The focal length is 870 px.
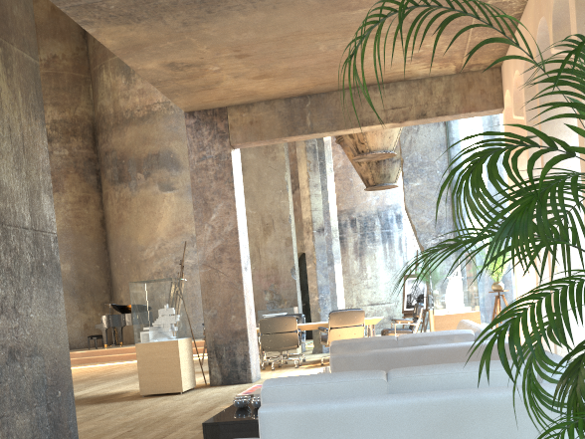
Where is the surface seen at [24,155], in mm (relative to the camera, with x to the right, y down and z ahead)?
(-1651, -392, 5425)

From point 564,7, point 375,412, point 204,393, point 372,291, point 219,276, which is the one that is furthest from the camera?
point 372,291

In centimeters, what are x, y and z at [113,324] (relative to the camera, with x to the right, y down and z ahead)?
(-508, 293, 2456)

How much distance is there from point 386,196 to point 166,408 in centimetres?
1677

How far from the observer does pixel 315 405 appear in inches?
134

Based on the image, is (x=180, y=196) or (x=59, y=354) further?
(x=180, y=196)

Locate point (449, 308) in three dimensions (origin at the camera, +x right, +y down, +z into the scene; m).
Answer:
(5.09, 2.89, 28.79)

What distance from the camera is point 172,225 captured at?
26273 millimetres

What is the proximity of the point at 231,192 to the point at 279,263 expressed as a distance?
7.00 metres

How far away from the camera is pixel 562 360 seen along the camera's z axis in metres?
2.41

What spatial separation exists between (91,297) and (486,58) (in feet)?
61.4

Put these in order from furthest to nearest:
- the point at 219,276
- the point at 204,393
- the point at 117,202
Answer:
the point at 117,202, the point at 219,276, the point at 204,393

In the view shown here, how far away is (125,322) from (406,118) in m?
14.7

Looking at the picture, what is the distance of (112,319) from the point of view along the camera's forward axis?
24.6 meters

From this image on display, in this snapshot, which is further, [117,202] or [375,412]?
[117,202]

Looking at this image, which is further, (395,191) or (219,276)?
(395,191)

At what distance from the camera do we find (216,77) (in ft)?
35.9

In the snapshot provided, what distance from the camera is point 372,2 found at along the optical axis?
29.4 feet

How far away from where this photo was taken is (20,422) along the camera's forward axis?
4.82 m

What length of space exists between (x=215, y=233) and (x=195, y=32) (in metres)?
3.77

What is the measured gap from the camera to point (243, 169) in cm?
1950

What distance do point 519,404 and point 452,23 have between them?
721 centimetres

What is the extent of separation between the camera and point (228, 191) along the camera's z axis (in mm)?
12384
